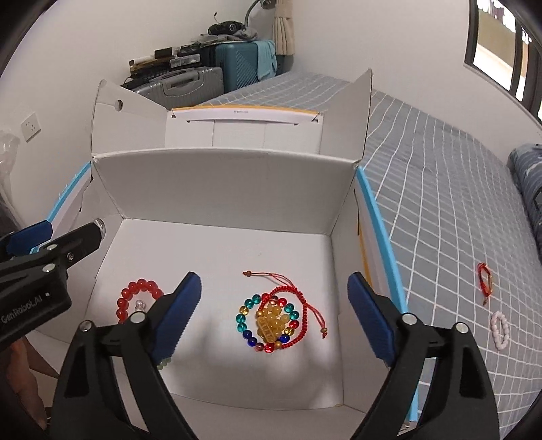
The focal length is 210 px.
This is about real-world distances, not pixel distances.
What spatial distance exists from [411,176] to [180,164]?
50.9 centimetres

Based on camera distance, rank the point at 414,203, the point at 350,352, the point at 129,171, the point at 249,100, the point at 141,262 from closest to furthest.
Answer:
the point at 350,352, the point at 129,171, the point at 141,262, the point at 414,203, the point at 249,100

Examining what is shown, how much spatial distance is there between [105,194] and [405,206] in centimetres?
51.1

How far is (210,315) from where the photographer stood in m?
0.199

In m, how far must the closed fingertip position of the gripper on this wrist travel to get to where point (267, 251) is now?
0.131

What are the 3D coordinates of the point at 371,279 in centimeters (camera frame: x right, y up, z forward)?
(7.3, -4.6, 14.5)

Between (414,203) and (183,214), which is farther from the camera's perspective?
(414,203)

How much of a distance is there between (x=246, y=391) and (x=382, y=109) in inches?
40.19

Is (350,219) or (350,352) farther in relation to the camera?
(350,219)

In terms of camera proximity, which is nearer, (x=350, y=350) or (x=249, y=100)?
(x=350, y=350)

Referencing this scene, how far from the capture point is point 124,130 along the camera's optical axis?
0.245m

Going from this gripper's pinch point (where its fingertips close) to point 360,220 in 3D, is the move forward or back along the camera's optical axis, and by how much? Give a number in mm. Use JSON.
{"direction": "forward", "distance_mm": 51}

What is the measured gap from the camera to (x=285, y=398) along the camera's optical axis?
146 millimetres

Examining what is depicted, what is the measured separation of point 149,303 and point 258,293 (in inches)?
5.09

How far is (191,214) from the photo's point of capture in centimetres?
26.1

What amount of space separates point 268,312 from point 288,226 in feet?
0.381

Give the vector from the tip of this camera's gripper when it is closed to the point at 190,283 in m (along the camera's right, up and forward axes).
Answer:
(-0.045, 0.004, -0.031)

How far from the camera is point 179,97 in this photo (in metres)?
0.649

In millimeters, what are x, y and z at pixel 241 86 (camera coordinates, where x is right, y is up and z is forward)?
(-173, 658, 858)

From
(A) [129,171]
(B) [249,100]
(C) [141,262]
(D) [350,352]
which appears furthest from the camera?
(B) [249,100]

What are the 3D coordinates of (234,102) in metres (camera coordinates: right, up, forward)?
(-0.159, 0.443, 0.679)

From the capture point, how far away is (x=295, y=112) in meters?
0.390

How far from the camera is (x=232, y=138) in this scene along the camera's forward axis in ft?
1.310

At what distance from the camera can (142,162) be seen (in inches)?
7.81

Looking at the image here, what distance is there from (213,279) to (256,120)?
319 mm

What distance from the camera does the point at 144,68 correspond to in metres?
0.549

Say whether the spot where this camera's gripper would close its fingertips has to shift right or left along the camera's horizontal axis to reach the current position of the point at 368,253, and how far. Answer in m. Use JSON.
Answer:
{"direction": "right", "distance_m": 0.074}
